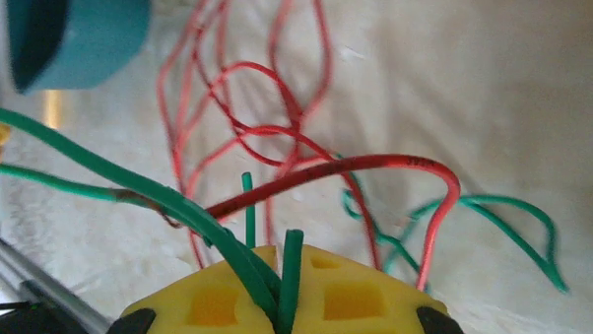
Q: If someone accidentally deleted half the image and the part of the teal bin seen at [77, 27] vanished, which half went, left or right?
A: left
Q: If the right half of the photo were blacked out, could you still see the part of the teal bin seen at [77, 27]?
A: yes
